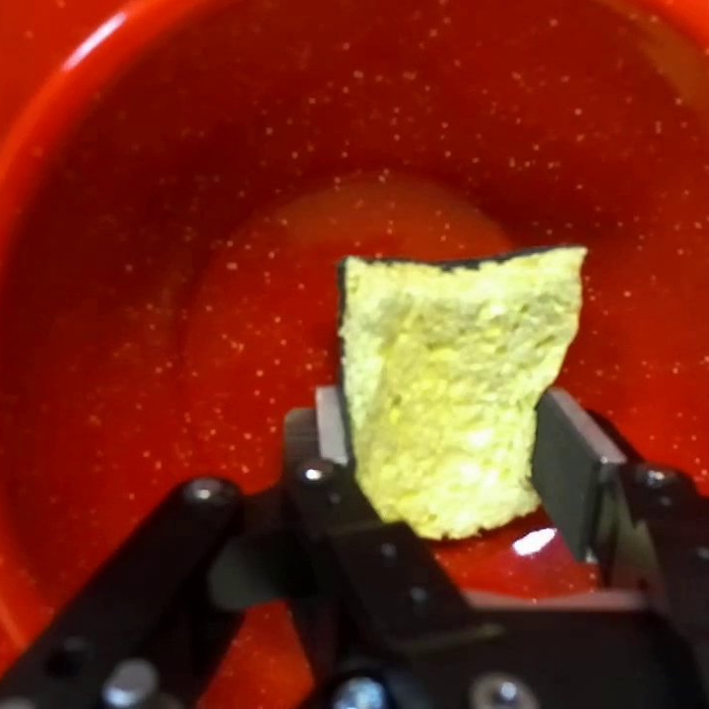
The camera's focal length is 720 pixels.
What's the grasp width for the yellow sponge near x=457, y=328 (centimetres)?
4.5
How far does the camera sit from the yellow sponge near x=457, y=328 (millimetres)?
153
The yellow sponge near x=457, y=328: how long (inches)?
2.5
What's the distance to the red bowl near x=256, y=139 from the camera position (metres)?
0.156
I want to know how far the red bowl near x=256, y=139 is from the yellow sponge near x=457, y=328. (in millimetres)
59
